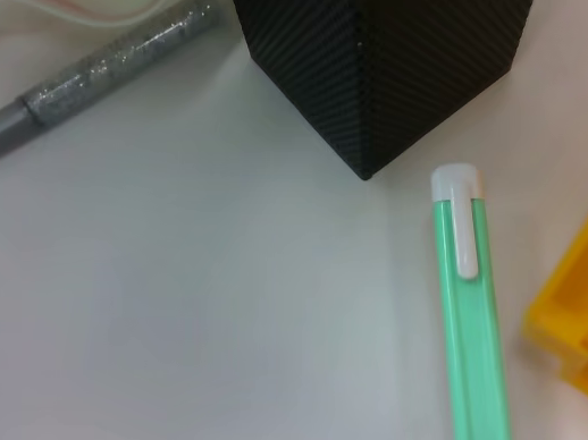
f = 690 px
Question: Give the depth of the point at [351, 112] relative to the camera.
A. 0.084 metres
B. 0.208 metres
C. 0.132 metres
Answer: B

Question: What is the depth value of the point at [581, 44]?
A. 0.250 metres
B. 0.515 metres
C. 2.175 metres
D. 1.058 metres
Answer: A

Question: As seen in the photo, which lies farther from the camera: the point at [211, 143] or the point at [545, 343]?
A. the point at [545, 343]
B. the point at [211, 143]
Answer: B

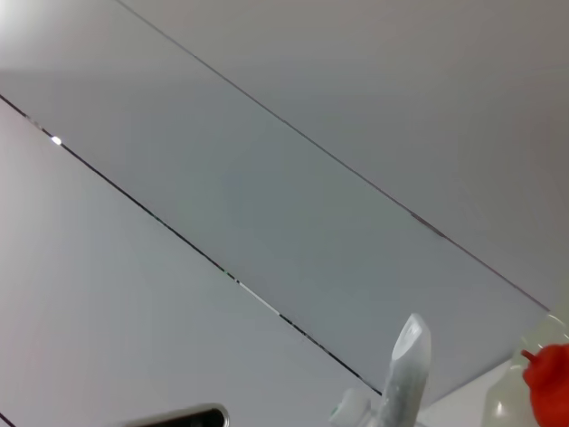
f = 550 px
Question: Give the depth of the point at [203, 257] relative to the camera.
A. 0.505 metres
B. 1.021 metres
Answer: B

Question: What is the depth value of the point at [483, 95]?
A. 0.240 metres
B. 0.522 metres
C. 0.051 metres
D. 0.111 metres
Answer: B

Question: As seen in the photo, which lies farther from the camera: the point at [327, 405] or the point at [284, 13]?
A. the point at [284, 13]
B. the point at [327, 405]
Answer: B

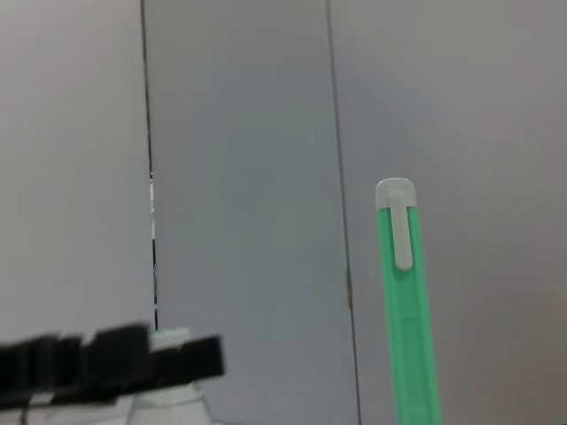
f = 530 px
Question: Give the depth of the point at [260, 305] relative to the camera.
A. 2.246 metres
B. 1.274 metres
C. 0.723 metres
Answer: C

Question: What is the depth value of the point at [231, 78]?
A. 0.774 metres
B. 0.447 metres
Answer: A

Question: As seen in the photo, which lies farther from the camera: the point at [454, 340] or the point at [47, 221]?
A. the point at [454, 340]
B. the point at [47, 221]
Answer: B

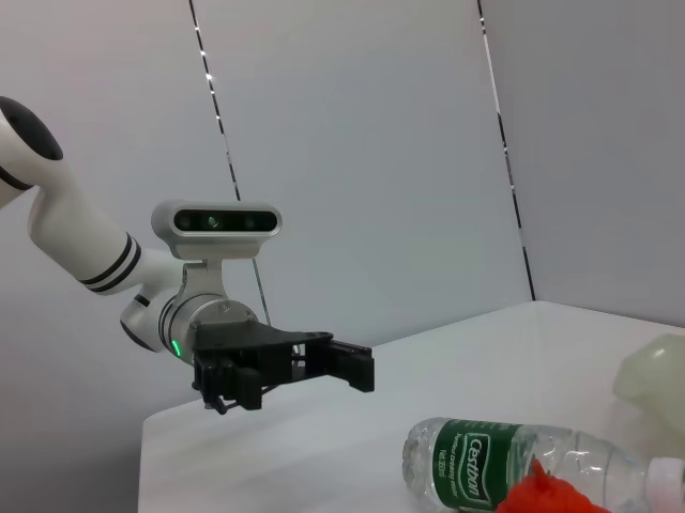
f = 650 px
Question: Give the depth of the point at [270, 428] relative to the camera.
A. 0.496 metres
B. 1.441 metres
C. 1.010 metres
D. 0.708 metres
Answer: D

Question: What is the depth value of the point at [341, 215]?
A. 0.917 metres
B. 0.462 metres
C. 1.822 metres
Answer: A

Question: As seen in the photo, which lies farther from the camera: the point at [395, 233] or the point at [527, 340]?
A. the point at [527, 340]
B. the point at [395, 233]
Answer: B

